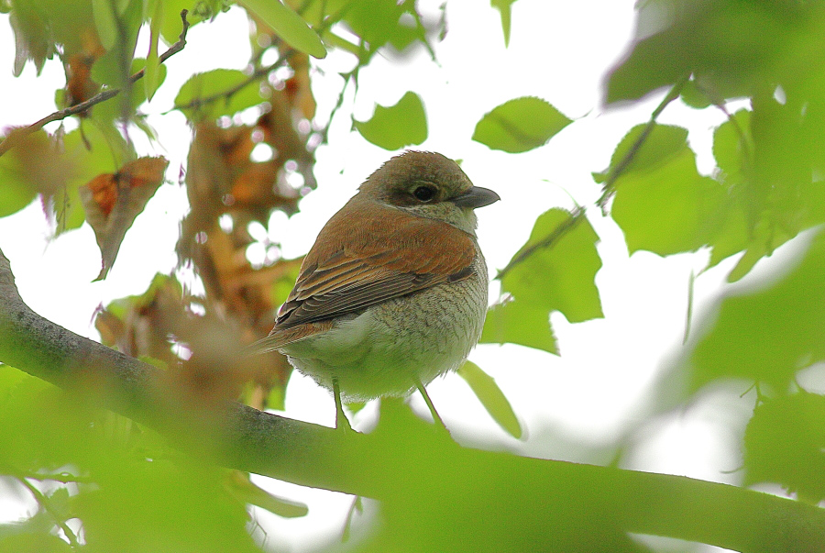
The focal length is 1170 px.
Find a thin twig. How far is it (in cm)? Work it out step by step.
Position in the image: (639, 141)
Edge pixels: (597, 203), (686, 73)
Apparent size = √((686 - 597)² + (203 - 73)²) = 158 px
True size ≈ 4.9 cm
Depth = focal length · true size / apparent size = 1170 · 4.9 / 158 = 36.3 cm
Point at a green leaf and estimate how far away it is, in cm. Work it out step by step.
Position in the image: (547, 282)
Edge pixels: (512, 341), (586, 220)
Apparent size = √((586 - 512)² + (341 - 220)²) = 142 px
True size ≈ 4.8 cm
Depth = focal length · true size / apparent size = 1170 · 4.8 / 142 = 39.5 cm
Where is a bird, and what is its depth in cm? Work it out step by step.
Position in the image: (389, 285)
Edge pixels: (336, 425), (457, 164)
Apparent size = √((457 - 336)² + (425 - 164)²) = 288 px
True size ≈ 11.9 cm
Depth = focal length · true size / apparent size = 1170 · 11.9 / 288 = 48.3 cm
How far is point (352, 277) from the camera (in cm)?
47.7
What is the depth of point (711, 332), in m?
0.216
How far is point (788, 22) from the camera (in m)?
0.234
